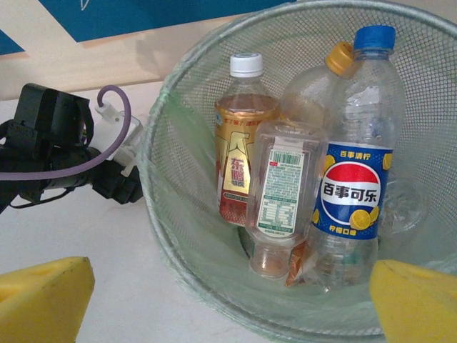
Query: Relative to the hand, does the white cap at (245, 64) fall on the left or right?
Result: Right
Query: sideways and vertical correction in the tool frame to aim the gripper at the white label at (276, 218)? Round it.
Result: 2 inches to the right / 3 inches down
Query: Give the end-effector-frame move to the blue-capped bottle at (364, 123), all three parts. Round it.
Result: 4 inches to the right / 0 inches up / 6 inches forward
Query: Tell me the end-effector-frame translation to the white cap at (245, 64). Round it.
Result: 1 inch to the right / 2 inches up / 8 inches forward
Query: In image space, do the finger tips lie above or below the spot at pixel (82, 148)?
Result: Below
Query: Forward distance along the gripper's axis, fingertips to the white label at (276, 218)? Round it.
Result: 5 inches
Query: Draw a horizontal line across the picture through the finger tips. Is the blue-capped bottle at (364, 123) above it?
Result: Yes
